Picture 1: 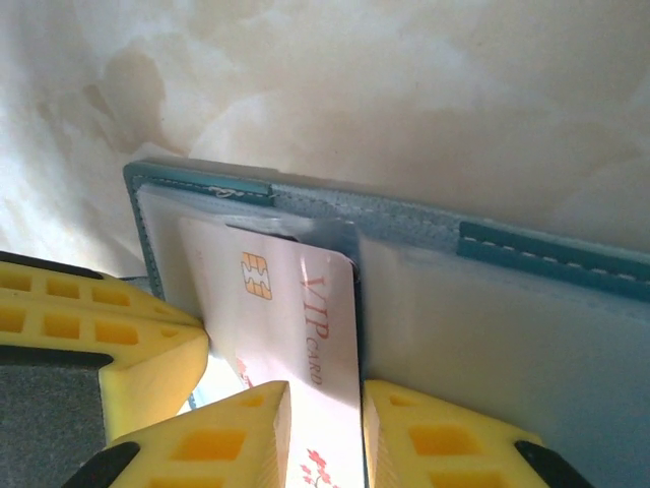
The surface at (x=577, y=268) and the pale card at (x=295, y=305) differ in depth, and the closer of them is the surface at (x=577, y=268).
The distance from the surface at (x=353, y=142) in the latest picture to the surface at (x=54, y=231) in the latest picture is 0.165 meters.
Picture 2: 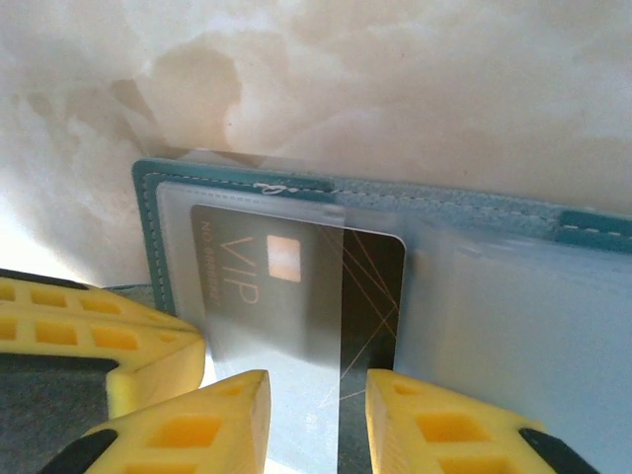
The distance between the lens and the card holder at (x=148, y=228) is 0.108 meters.
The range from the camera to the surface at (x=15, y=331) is 0.079 meters.
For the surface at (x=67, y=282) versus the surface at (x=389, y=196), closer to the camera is the surface at (x=389, y=196).
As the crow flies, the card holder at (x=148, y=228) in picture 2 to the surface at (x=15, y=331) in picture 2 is 0.039 meters.
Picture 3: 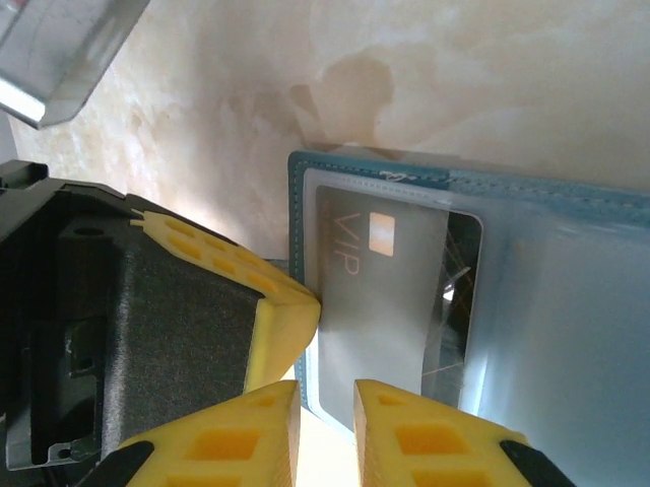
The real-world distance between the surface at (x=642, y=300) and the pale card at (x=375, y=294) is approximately 0.061 meters.
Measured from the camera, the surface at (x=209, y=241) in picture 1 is 0.105 meters away.
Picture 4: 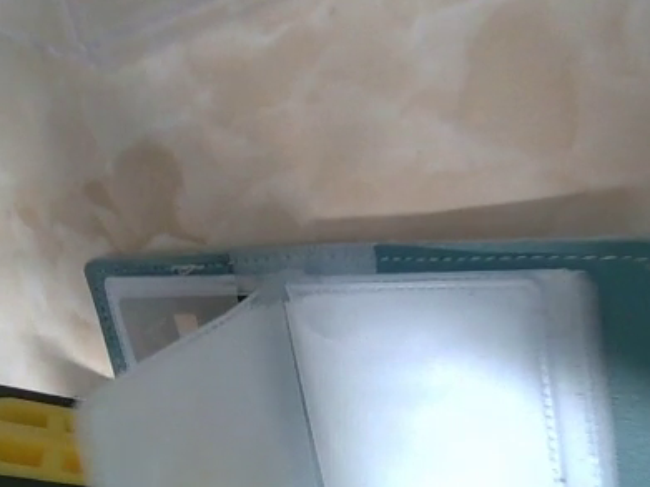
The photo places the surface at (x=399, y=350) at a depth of 0.136 meters.
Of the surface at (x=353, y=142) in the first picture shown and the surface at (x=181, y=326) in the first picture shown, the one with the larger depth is the surface at (x=181, y=326) in the first picture shown.
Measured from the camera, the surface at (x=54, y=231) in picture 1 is 0.178 meters away.
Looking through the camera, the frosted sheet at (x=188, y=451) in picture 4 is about 0.115 meters away.
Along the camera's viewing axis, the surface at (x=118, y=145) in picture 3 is 0.243 meters out.
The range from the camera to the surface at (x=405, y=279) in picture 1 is 0.079 meters.
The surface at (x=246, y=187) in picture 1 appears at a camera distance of 0.094 meters.
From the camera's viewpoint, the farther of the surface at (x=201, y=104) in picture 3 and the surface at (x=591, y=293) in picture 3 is the surface at (x=201, y=104) in picture 3.
